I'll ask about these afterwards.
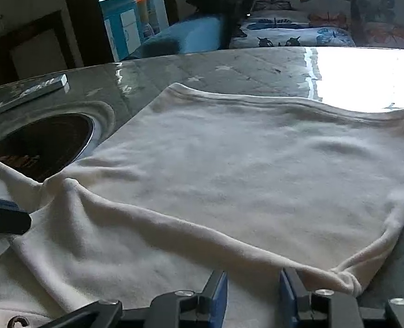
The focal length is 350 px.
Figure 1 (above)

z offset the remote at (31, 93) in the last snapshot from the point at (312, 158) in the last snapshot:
349 mm
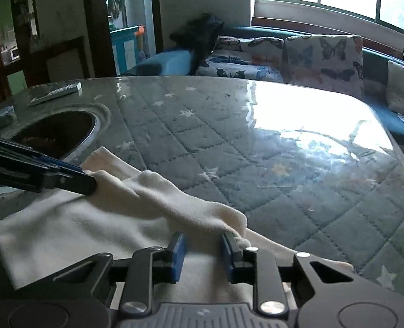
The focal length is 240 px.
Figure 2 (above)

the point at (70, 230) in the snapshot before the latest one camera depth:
241 mm
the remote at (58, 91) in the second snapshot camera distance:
535 mm
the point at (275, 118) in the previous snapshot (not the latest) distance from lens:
327 mm
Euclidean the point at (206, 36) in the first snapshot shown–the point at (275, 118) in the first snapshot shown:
1300 mm
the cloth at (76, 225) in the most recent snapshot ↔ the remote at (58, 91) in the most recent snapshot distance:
549 mm
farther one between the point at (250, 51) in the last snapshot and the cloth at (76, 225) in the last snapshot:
the point at (250, 51) in the last snapshot
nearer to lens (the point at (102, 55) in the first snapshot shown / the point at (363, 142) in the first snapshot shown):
the point at (363, 142) in the first snapshot shown
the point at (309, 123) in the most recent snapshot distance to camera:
333 mm
